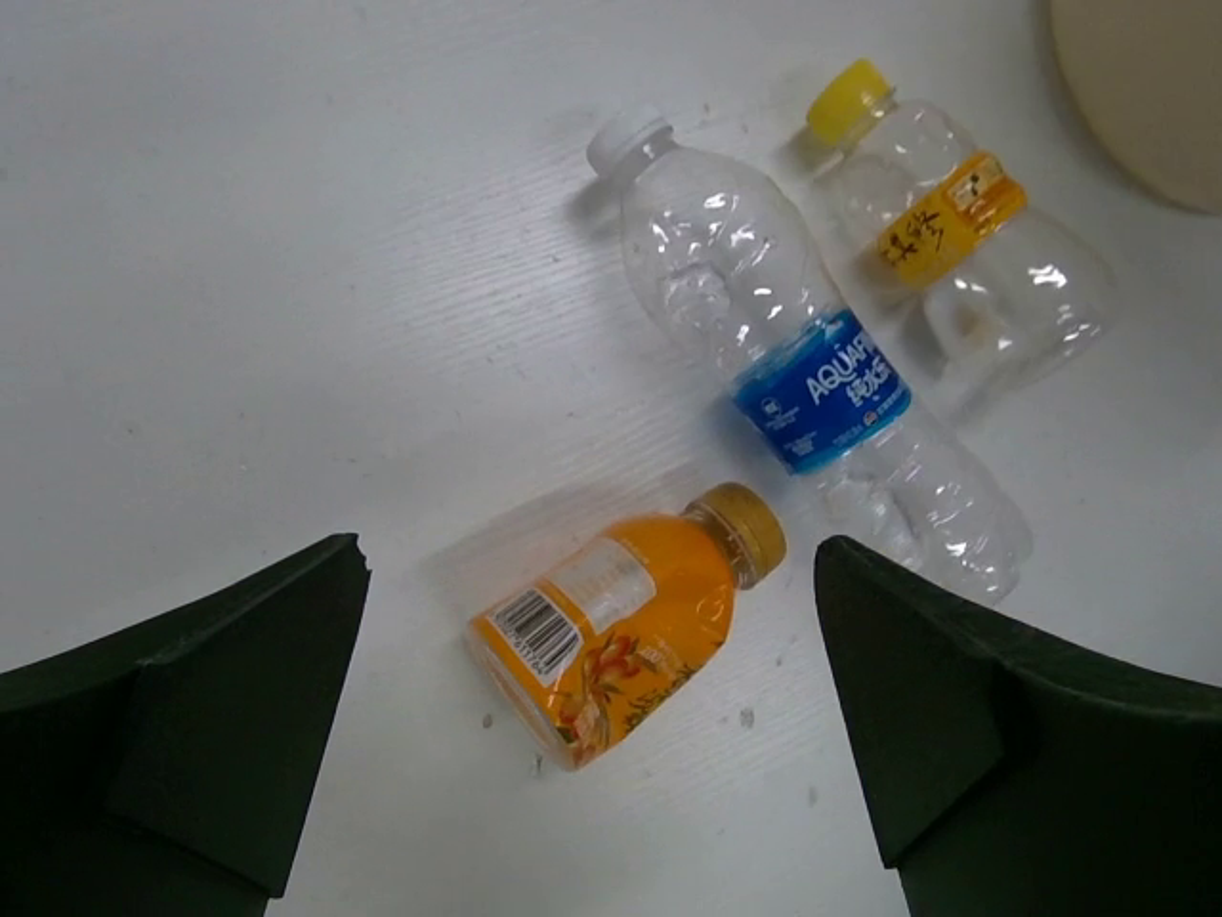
Which is closer to where the photo was taken from, the yellow-capped bottle at (955, 239) or the orange-filled bottle at (621, 627)?
Answer:
the orange-filled bottle
What's the overall length of the yellow-capped bottle at (955, 239), in cm?
Answer:
14.5 cm
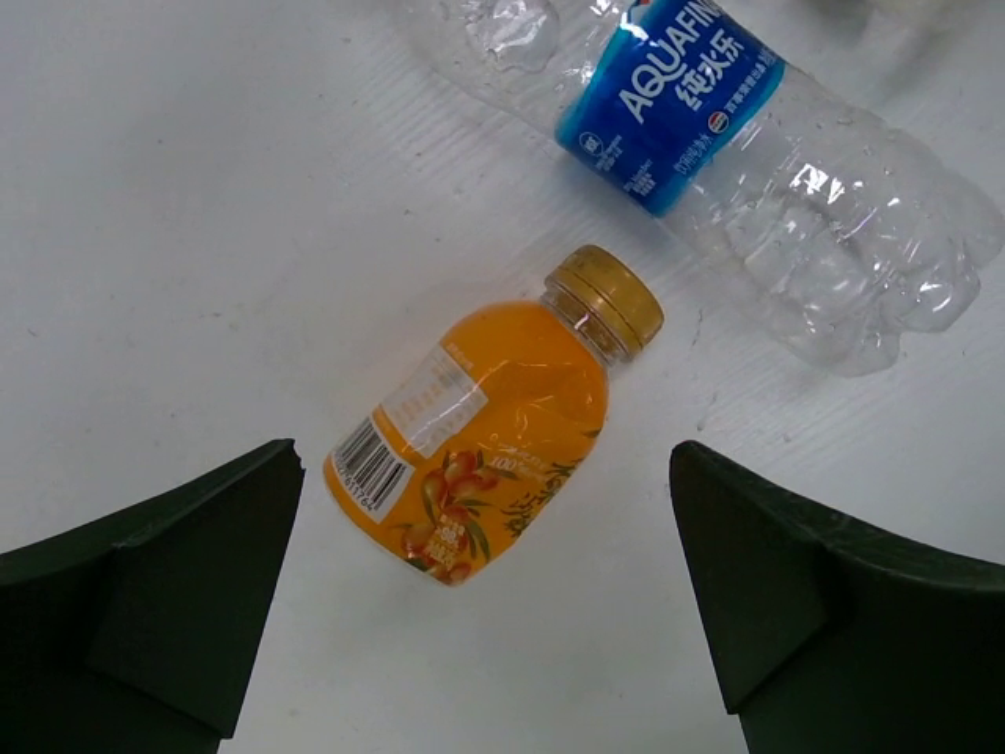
What's the overall length of the orange-filled bottle at (479, 442), in cm?
Answer:
11.3 cm
